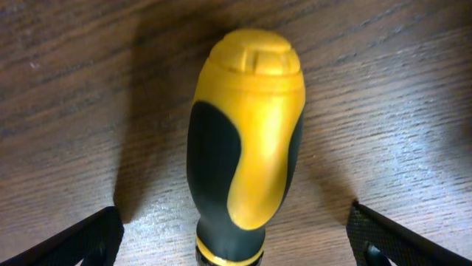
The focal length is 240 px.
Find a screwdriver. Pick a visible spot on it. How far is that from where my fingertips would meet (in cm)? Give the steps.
Where the fingertips would meet: at (234, 218), depth ≈ 9.5 cm
Screwdriver: at (246, 125), depth ≈ 5.0 cm
Forward = object depth - fingertip depth = 5.0 - 9.5 = -4.5 cm
Right of the fingertips ≈ 0.3 cm
Down from the fingertips ≈ -3.5 cm
Distance = √(forward² + right² + down²) = √((-4.5)² + 0.3² + (-3.5)²) = 5.7 cm
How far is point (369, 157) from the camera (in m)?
0.086
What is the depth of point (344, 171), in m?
0.088
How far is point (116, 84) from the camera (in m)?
0.077
